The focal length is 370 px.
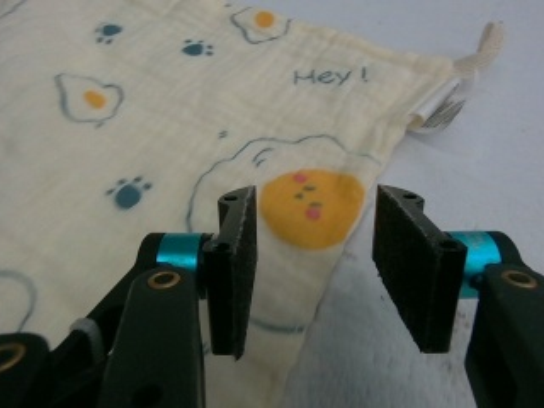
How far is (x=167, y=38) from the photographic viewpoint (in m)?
0.184

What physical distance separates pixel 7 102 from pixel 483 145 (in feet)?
0.661

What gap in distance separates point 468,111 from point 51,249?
0.560 ft

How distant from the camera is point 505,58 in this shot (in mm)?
176

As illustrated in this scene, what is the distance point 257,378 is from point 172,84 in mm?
127

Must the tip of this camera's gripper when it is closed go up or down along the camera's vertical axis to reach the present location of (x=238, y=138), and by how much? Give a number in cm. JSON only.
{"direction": "up", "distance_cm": 3.4}

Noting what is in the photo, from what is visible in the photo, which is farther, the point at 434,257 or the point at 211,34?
the point at 211,34

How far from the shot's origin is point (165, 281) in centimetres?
6.6

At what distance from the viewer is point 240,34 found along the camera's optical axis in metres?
0.186

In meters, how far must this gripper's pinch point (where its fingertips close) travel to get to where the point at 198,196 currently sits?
0.038

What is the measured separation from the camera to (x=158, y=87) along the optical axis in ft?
0.541

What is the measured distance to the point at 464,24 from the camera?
19.1 centimetres

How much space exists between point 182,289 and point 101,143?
0.106 meters

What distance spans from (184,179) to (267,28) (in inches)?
4.16

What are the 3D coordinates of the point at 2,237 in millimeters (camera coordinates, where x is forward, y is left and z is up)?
(126, 91, -11)

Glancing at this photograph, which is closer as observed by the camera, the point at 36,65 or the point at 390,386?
the point at 390,386

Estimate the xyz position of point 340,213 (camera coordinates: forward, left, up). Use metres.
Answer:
(0.129, -0.024, -0.003)

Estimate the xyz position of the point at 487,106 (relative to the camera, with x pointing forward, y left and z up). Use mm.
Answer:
(159, -94, 43)

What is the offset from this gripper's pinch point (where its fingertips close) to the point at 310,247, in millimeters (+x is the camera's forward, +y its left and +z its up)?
(11, -2, -6)

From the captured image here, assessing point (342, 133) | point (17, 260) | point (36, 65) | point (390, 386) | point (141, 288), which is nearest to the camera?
point (141, 288)

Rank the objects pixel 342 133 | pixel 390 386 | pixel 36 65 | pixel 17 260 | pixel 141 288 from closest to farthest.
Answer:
1. pixel 141 288
2. pixel 390 386
3. pixel 17 260
4. pixel 342 133
5. pixel 36 65

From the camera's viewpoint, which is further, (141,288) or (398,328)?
(398,328)

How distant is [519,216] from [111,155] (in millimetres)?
150

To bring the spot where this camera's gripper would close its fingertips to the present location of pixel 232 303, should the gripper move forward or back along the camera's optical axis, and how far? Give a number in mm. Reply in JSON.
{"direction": "back", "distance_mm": 40}

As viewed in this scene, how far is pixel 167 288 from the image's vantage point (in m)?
0.063

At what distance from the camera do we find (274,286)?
11.6cm

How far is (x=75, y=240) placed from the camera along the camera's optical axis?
0.411 feet
